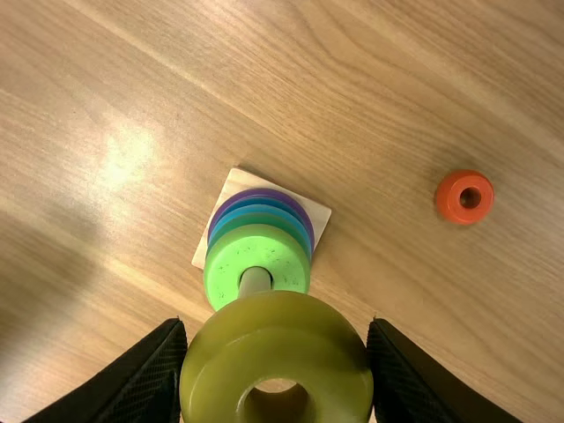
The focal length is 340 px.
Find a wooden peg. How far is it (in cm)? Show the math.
Location: (254, 282)
Opposite edges: (239, 284), (271, 275)
Span in pixels = √((271 - 239)² + (284 - 275)²) = 33 px
Physical span ≈ 1.6 cm
Distance = focal length · physical span / span in pixels = 340 · 1.6 / 33 = 16.5 cm
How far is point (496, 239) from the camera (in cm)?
29.2
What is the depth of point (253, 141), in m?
0.271
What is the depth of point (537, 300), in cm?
30.2
